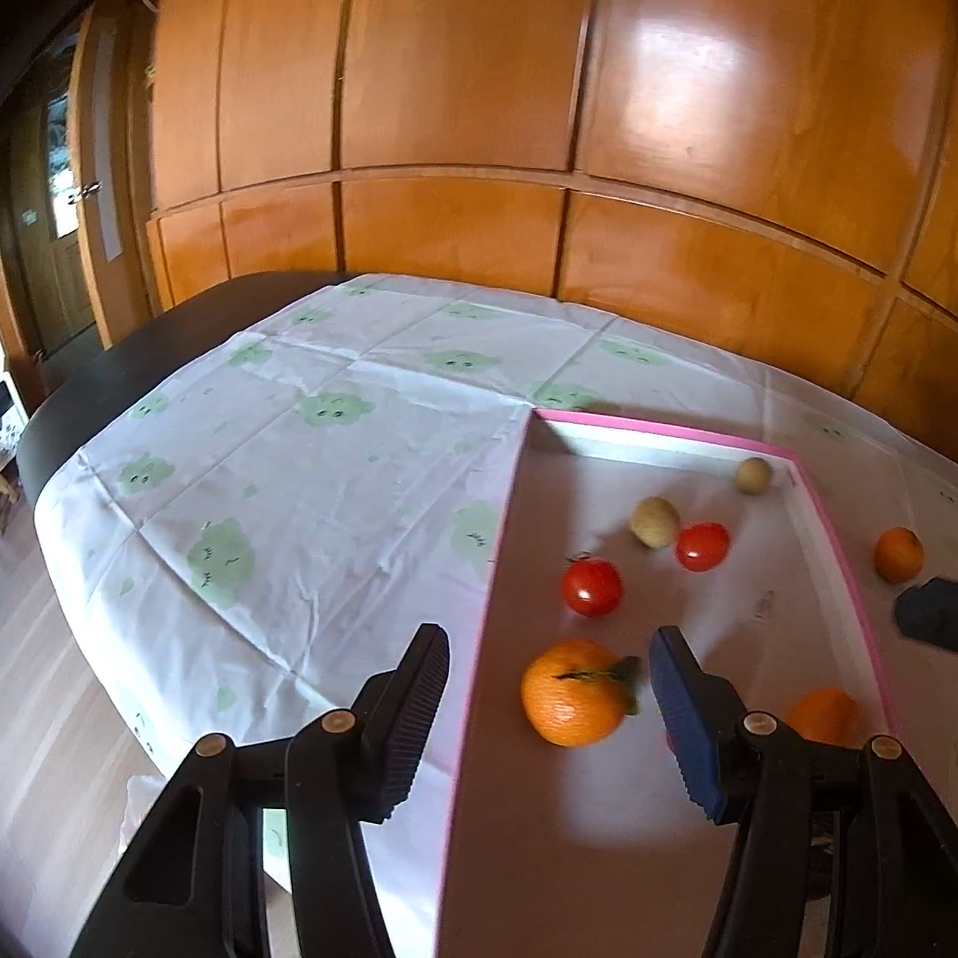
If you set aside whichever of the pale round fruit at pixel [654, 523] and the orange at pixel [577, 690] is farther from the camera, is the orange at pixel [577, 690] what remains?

yes

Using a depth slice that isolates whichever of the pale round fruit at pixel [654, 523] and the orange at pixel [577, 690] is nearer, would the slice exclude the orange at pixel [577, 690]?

no

